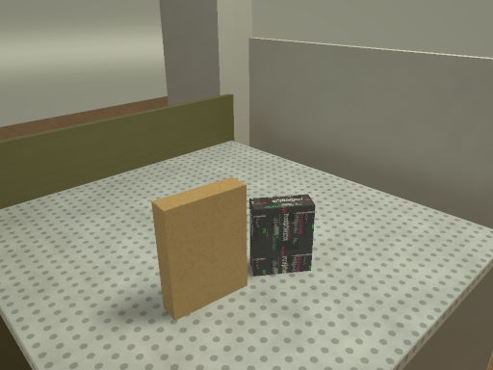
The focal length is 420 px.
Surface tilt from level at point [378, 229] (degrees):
0
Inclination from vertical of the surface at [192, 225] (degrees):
0
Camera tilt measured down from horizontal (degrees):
24
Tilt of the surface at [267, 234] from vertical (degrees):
0
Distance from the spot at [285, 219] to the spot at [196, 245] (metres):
0.160
